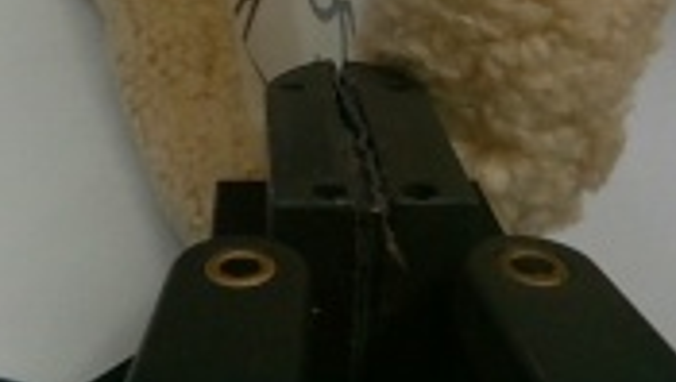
Q1. Pixel (357, 183) further away than pixel (666, 283)?
(A) No
(B) Yes
A1. (A) No

Q2. Identify whichever of pixel (175, 229) and pixel (450, 191) lies farther from the camera.
(A) pixel (450, 191)
(B) pixel (175, 229)
A2. (B) pixel (175, 229)

Q3. Tell which is farther away: pixel (13, 248) or pixel (392, 299).
(A) pixel (392, 299)
(B) pixel (13, 248)
A3. (B) pixel (13, 248)

Q4. How far from the camera would you say pixel (9, 360) is?
(A) 7.4cm
(B) 15.5cm
A4. (B) 15.5cm

Q5. dist pixel (357, 183) to pixel (392, 299)? Measure in cm.
A5. 1.2cm

